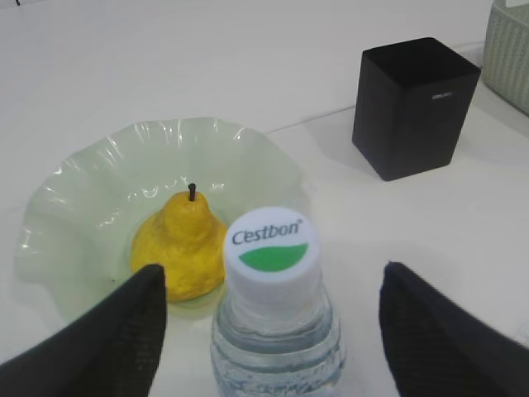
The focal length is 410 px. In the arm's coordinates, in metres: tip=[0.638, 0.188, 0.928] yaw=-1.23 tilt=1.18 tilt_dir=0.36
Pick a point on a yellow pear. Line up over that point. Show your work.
Yellow pear: pixel (180, 239)
Spot straight below the gripper: (272, 292)
Gap right in the image ≈ -0.061 m
Gap up in the image ≈ 0.102 m
Image right, in the arm's axes = (cos(yaw), sin(yaw)) = (cos(-1.23), sin(-1.23)) = (0.334, -0.942)
Image up, in the arm's axes = (-sin(yaw), cos(yaw)) = (0.942, 0.334)
Move = gap right * image right + gap up * image up = -0.061 * (0.334, -0.942) + 0.102 * (0.942, 0.334) = (0.076, 0.092) m
New position = tip + move = (0.638, 0.188) + (0.076, 0.092) = (0.714, 0.280) m
Distance to move = sqrt(0.076^2 + 0.092^2) = 0.119 m
Lined up before the move (within 0.02 m)? 0.119 >= 0.02, so no
